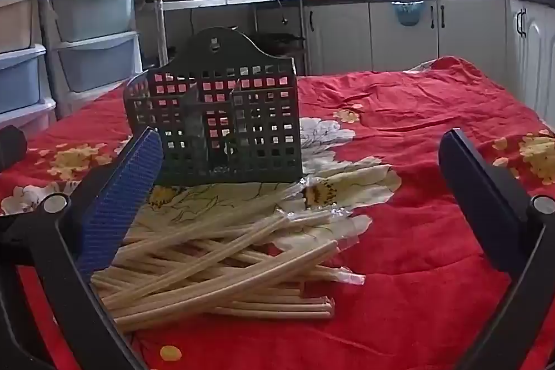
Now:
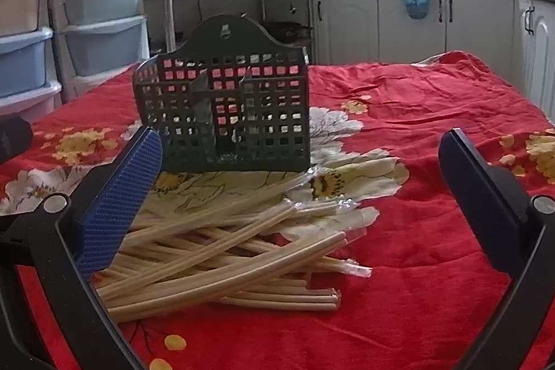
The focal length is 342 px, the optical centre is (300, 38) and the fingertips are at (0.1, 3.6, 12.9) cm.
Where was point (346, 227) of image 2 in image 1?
[339, 235]
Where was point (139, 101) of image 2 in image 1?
[131, 116]
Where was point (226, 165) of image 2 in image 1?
[218, 178]
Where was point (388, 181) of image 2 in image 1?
[380, 189]
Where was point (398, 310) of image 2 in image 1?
[393, 317]
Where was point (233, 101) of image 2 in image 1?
[224, 114]
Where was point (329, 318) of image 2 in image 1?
[324, 326]
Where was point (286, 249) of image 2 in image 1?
[280, 259]
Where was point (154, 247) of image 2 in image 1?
[148, 260]
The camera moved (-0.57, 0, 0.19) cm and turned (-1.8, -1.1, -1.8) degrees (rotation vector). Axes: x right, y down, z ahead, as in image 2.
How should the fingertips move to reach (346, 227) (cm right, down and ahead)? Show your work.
Same point in image 1: (339, 235)
Lens distortion: too large to triangulate
Depth by eye ≈ 24.3 cm
Right of the camera ≈ 3.7 cm
Down from the camera ≈ 15.2 cm
From the fingertips = (right, down, depth) - fingertips = (3.7, 15.2, 24.3) - (0.1, 3.6, 12.9) = (3.6, 11.6, 11.4) cm
Is that point where the fingertips would close? no
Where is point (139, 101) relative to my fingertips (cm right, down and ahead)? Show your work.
Same point in image 1: (131, 116)
Lens distortion: too large to triangulate
Depth by eye ≈ 31.3 cm
Right of the camera ≈ -16.2 cm
Down from the camera ≈ 6.4 cm
From the fingertips = (right, down, depth) - fingertips = (-16.2, 6.4, 31.3) - (0.1, 3.6, 12.9) = (-16.3, 2.8, 18.4) cm
Is that point where the fingertips would close? no
